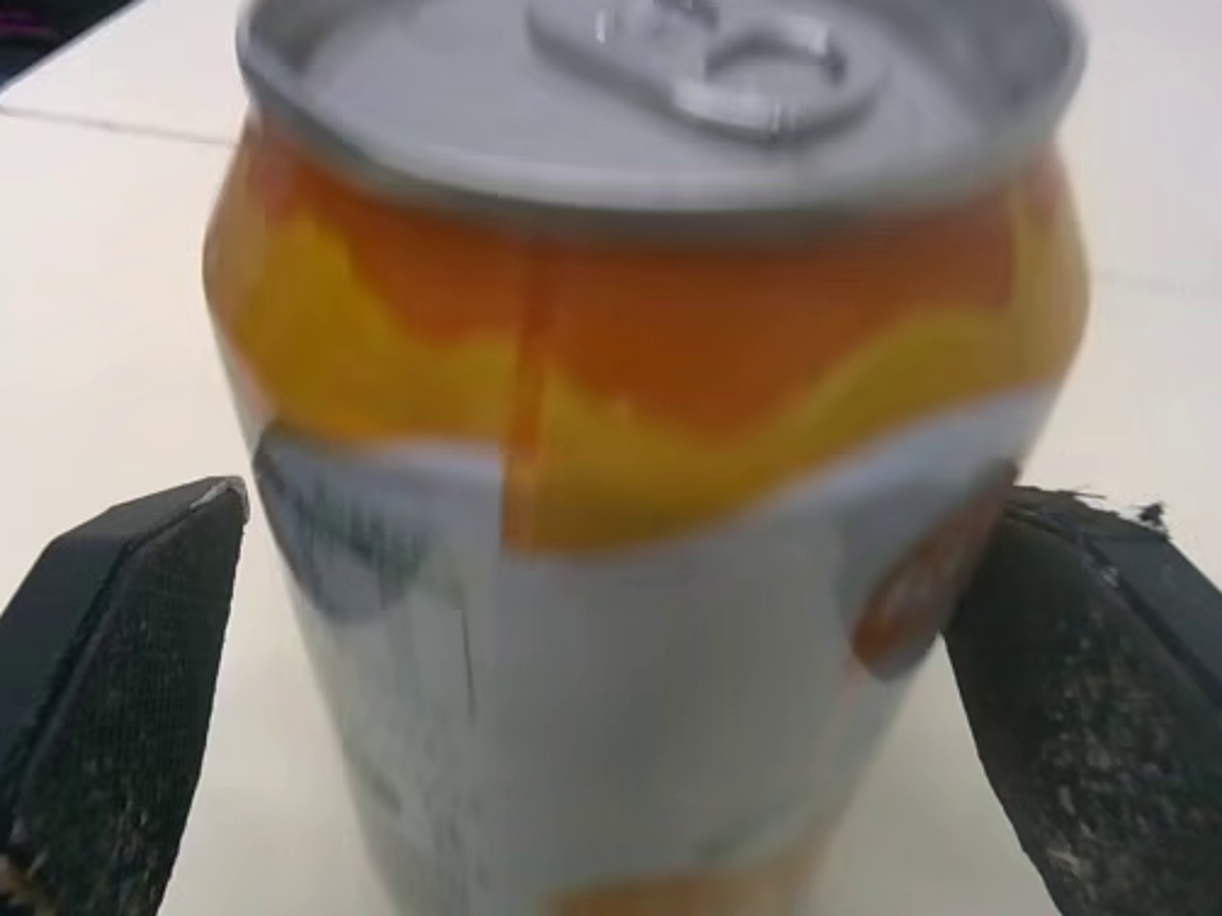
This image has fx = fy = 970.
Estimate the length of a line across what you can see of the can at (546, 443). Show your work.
Actual size ≈ 6.0 cm
Opposite edges: (249, 443), (1031, 443)
Apparent size = 1031 − 249 = 782 px
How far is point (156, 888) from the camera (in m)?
0.07
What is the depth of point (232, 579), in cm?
9.4
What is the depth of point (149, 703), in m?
0.07
